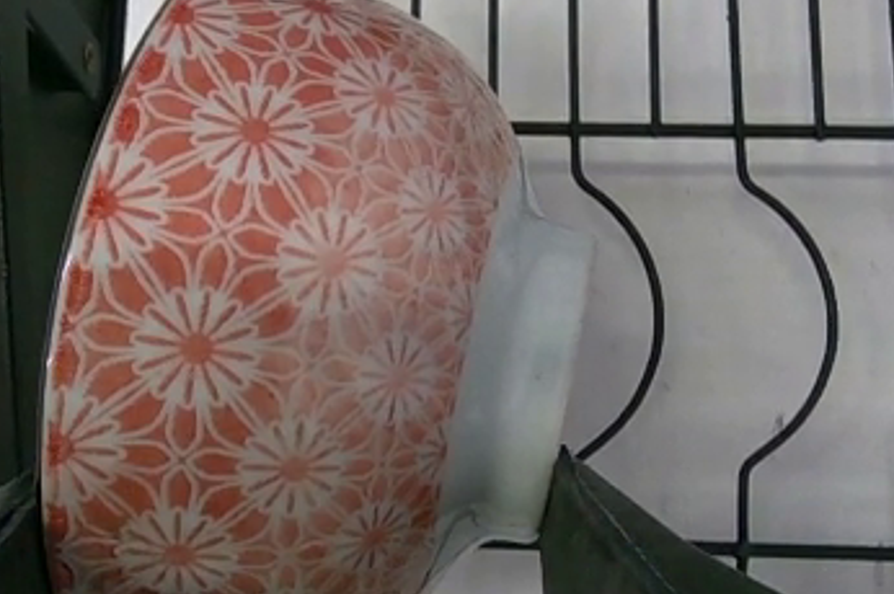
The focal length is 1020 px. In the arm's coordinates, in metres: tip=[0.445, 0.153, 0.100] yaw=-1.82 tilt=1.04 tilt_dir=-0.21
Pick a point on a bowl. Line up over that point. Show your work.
Bowl: at (280, 313)
Spot straight below the gripper: (314, 481)
Error right in the image ≈ 0.000 m
Error up in the image ≈ 0.016 m
Image right, in the arm's axes = (cos(yaw), sin(yaw)) = (cos(-1.82), sin(-1.82)) = (-0.247, -0.969)
Image up, in the arm's axes = (-sin(yaw), cos(yaw)) = (0.969, -0.247)
Move = error right × image right + error up × image up = 0.000 × (-0.247, -0.969) + 0.016 × (0.969, -0.247) = (0.016, -0.004) m
Goal = tip + move = (0.445, 0.153) + (0.016, -0.004) = (0.461, 0.149) m
Length of the move = √(0.016² + (-0.004)²) = 0.016 m
Lined up already (within 0.02 m)? 0.016 < 0.02, so yes
